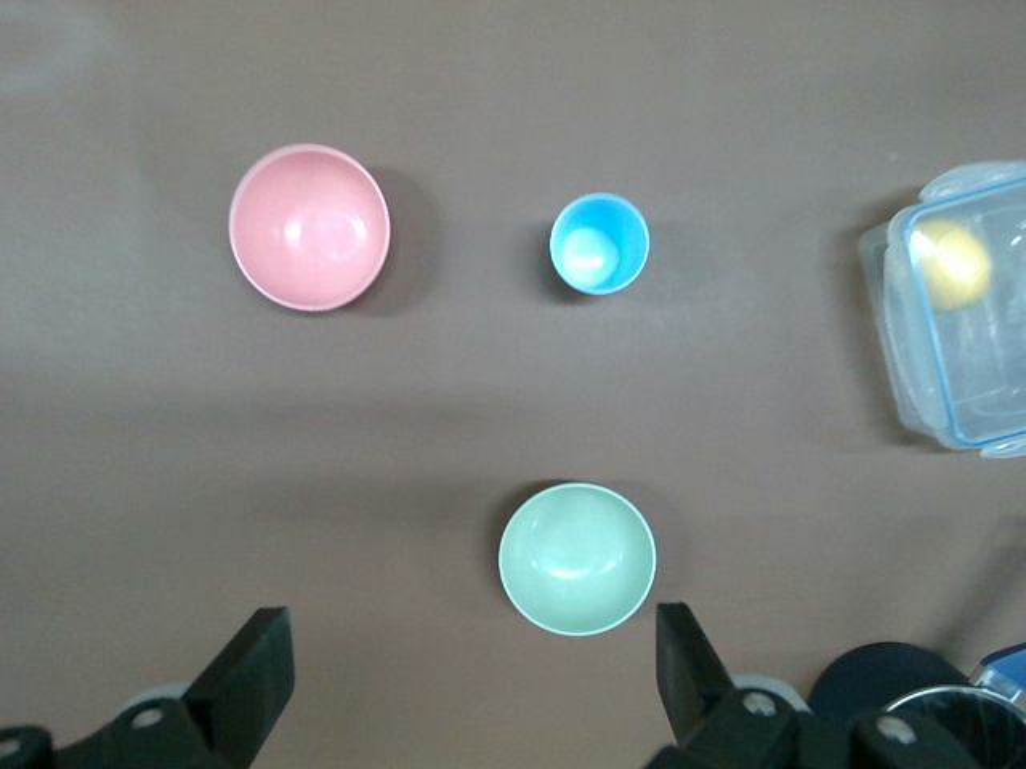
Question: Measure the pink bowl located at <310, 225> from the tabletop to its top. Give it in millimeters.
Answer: 43 millimetres

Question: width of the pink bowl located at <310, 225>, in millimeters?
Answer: 133 millimetres

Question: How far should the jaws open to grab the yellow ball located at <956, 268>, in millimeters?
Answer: 58 millimetres

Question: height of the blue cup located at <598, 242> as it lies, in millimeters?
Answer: 41 millimetres

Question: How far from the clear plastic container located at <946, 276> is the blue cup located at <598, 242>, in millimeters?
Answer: 292 millimetres

